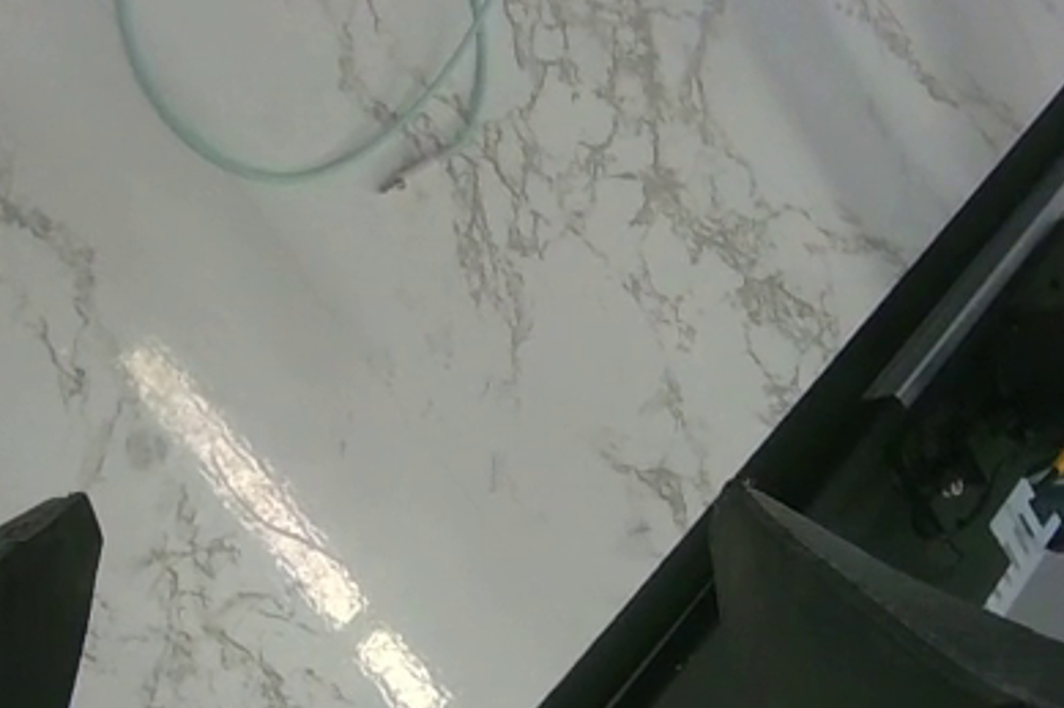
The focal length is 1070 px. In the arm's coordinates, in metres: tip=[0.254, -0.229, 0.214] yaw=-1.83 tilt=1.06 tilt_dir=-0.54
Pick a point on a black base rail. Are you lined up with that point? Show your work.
Black base rail: pixel (945, 356)
Going straight down, the gripper lands at: (122, 520)
Gap right in the picture ≈ 0.386 m
Gap up in the picture ≈ 0.074 m
Picture right, in the arm's axes = (cos(yaw), sin(yaw)) = (cos(-1.83), sin(-1.83)) = (-0.256, -0.967)
Picture up, in the arm's axes = (-sin(yaw), cos(yaw)) = (0.967, -0.256)
Move = gap right × picture right + gap up × picture up = 0.386 × (-0.256, -0.967) + 0.074 × (0.967, -0.256) = (-0.027, -0.392) m
Goal = tip + move = (0.254, -0.229) + (-0.027, -0.392) = (0.227, -0.621) m
Distance to move = √((-0.027)² + (-0.392)²) = 0.393 m
Lined up (within 0.02 m)? 0.393 ≥ 0.02, so no
